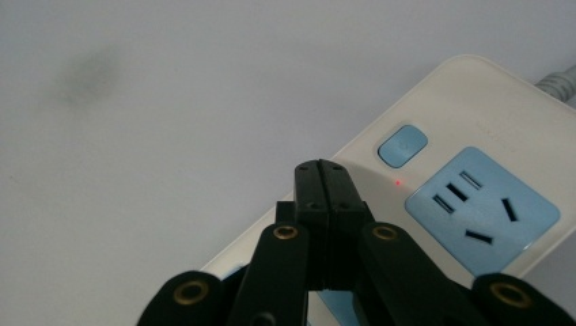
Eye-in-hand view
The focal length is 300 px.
Question: For this image, determine the depth of the tiny red light. I need it in inches. Reply in plain English.
Answer: Approximately 4.2 in.

Question: will need to grip the small blue switch, how wide is it
I need it in inches. Reply in plain English.
Answer: 0.4 in

Question: What's the biggest dimension of the small blue switch? I need it in inches. Reply in plain English.
Answer: Maybe 0.7 in.

Question: Find the distance between the white power strip and the camera. I need it in inches. Reply in plain English.
Answer: Looks like 4.2 in.

